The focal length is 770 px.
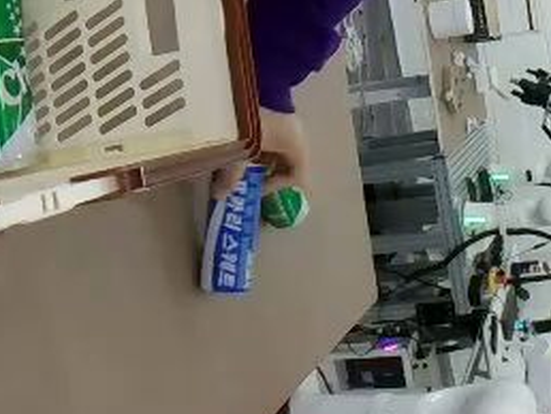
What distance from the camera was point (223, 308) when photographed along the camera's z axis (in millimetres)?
830

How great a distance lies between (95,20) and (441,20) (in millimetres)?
2235

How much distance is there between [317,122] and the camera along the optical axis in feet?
3.724

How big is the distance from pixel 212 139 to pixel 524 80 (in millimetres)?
2532

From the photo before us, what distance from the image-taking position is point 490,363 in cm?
294.7

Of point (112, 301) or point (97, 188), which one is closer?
point (97, 188)

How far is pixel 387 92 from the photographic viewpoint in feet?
9.013

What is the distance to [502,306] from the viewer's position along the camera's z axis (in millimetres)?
3112

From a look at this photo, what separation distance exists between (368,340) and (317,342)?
2.187 meters

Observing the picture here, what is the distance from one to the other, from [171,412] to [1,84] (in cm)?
36.3

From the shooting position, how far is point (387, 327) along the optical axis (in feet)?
10.207

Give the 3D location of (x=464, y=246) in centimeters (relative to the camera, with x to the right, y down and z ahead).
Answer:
(64.9, 13.7, 261.8)

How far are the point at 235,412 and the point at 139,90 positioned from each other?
0.449 meters

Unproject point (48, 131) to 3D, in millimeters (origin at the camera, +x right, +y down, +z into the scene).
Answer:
(-159, -52, 523)

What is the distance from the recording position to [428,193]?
2.968 m

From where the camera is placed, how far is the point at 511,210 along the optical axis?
2.877m

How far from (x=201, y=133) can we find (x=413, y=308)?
2.611m

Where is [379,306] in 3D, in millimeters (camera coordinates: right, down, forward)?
(395, 385, 2967)

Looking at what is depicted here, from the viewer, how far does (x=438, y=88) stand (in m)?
2.622
